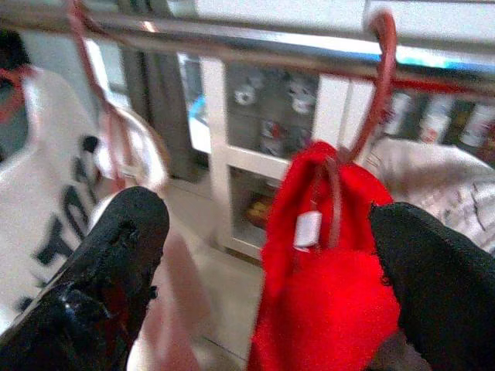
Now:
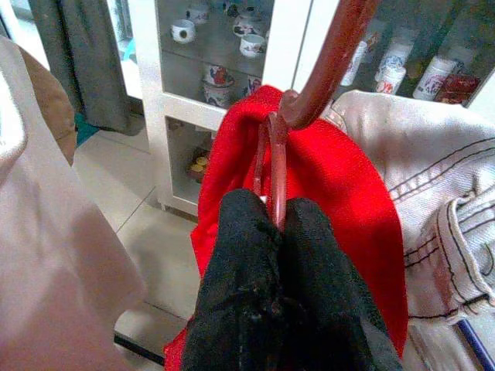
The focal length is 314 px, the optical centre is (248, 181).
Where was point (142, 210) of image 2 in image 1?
[205, 250]
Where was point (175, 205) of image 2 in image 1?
[233, 246]
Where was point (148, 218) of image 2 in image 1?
[211, 258]
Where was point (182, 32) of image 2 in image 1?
[243, 96]
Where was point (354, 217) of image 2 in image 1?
hidden
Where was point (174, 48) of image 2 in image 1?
[236, 109]
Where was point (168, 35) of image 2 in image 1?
[232, 98]
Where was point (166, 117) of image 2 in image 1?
[228, 166]
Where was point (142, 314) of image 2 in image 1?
[204, 349]
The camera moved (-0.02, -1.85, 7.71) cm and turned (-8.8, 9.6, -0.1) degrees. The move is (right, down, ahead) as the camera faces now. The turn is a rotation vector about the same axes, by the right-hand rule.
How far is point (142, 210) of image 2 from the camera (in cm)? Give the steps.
Same point in image 1: (205, 250)
Lens distortion: small
Without the rotation = (205, 250) rotated by (8.8, -9.6, 0.1) degrees = (151, 202)
Shift in x = 151 − 142 = 9 px, too small to triangulate
Depth ≈ 109.2 cm
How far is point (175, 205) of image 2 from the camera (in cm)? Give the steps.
Same point in image 1: (233, 246)
Lens distortion: small
Without the rotation = (233, 246) rotated by (8.8, -9.6, 0.1) degrees = (180, 198)
Shift in y = 198 − 205 = -7 px, too small to triangulate
Depth ≈ 100.5 cm
